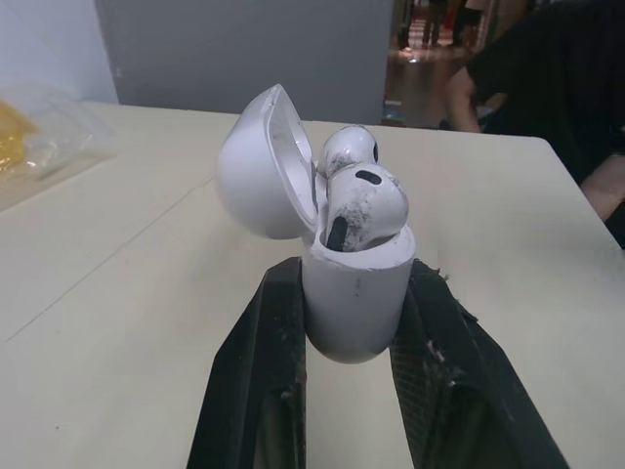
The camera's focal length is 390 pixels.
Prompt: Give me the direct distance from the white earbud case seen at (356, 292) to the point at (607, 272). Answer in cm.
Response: about 28.6 cm

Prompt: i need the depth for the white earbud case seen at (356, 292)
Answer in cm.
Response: about 6.5 cm

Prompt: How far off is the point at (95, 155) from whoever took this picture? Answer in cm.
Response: about 44.2 cm

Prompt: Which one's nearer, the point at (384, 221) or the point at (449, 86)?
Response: the point at (384, 221)

